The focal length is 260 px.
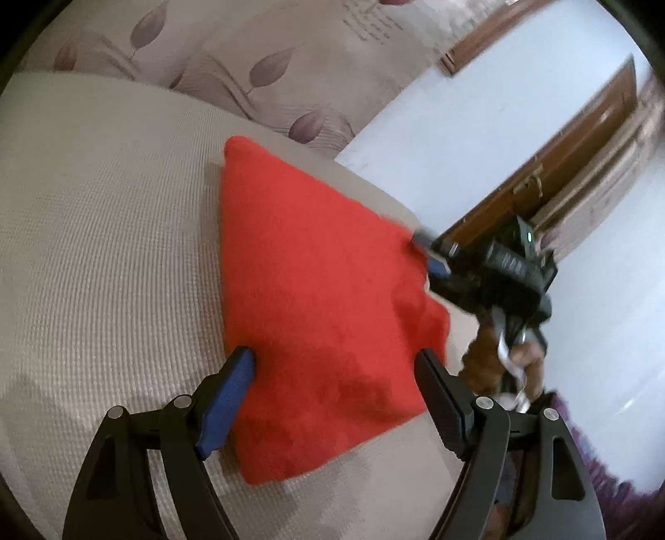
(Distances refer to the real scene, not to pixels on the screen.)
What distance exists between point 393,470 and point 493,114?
76.4cm

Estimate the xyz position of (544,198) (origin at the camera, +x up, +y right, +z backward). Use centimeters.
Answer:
(36.9, 95.4, -82.6)

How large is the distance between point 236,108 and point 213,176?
0.22 m

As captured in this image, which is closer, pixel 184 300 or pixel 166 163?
pixel 184 300

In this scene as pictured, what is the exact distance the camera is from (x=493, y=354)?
0.744 feet

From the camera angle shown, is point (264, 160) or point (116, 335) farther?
point (264, 160)

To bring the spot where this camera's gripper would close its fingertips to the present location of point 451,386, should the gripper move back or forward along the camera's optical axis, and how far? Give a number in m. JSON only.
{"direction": "back", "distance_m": 0.049}

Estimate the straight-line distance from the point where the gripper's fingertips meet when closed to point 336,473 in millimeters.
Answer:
102

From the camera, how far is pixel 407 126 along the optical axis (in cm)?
48.3

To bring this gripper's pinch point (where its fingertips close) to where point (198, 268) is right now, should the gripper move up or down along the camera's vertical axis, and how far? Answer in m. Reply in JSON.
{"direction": "up", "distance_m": 0.044}

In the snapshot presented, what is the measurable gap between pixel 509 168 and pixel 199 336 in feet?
3.08

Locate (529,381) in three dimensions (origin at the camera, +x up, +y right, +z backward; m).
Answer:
(-0.114, 0.220, -0.210)

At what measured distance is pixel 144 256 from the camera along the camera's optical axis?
0.14 meters

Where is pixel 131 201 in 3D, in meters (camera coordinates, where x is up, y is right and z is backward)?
(0.063, -0.159, -0.152)

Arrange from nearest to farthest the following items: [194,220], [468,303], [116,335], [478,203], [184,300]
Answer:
1. [116,335]
2. [184,300]
3. [194,220]
4. [468,303]
5. [478,203]

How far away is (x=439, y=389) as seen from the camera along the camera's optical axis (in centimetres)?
8.4

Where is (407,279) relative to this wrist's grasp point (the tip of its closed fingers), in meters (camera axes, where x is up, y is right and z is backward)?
(0.035, 0.072, -0.111)

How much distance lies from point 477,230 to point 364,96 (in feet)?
2.46

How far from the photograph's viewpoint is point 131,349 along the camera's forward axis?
10.8 cm

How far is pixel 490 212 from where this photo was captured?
827mm

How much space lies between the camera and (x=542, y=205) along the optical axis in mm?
860

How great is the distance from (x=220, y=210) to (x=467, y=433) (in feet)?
0.79

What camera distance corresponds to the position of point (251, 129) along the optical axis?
0.35 meters

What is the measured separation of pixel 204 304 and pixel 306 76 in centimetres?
40.0

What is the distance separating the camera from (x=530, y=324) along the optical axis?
219 millimetres

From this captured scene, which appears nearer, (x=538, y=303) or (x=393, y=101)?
(x=538, y=303)

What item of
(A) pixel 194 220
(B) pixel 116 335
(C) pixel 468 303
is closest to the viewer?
(B) pixel 116 335
